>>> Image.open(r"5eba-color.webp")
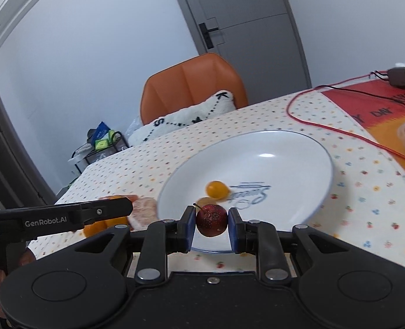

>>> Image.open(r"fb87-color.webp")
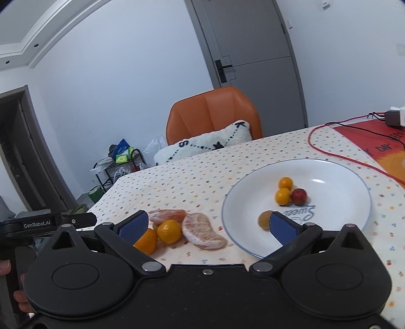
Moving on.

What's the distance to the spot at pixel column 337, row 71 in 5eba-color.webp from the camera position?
Roughly 44.4 inches.
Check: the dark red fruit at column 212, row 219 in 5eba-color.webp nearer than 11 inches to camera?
Yes
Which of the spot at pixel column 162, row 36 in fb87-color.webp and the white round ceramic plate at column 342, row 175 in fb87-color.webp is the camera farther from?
The more distant is the spot at pixel column 162, row 36 in fb87-color.webp.
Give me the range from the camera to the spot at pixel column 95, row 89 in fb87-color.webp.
It's roughly 70.0 inches from the lens.
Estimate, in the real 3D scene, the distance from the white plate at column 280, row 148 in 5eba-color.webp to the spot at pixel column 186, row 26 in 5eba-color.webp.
That's roughly 67.6 inches.
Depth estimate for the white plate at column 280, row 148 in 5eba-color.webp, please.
I'd say 11.2 inches.
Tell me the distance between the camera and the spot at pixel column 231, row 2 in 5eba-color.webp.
Around 55.5 inches.
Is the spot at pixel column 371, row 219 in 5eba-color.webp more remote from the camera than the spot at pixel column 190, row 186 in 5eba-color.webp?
No
